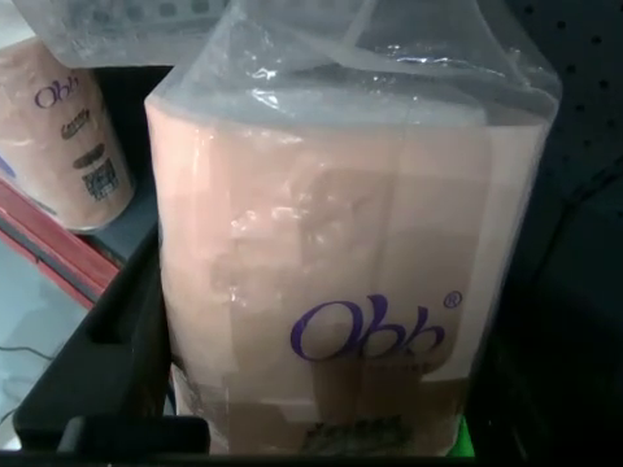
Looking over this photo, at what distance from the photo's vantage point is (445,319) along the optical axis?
3.19 inches

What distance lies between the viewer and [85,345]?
74mm

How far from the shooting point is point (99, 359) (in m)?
0.072

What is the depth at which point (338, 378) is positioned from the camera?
0.270ft

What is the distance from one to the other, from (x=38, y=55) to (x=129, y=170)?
149mm

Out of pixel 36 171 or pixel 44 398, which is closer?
pixel 44 398

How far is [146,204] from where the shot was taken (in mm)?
357

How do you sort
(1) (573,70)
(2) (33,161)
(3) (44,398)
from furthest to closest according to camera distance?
(1) (573,70) > (2) (33,161) > (3) (44,398)

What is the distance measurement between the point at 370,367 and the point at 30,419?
5.7 cm

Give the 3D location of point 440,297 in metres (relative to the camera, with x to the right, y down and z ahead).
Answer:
(0.023, 0.011, 0.078)

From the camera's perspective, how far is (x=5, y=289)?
115.8 cm

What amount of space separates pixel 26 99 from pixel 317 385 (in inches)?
8.71

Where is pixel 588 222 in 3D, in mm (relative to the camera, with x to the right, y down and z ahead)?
(243, -10, 403)

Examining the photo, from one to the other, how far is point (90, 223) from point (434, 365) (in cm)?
31.7

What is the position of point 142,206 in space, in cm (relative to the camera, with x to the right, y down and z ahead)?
(-14.4, -2.3, 35.6)

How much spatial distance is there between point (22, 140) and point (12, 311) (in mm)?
1172

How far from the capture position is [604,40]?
12.11 inches

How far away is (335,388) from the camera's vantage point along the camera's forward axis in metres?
0.083

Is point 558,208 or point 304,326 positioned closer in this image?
point 304,326

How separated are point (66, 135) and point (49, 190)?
0.058 m

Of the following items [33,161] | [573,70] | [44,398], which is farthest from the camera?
[573,70]

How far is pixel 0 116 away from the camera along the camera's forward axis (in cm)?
21.6
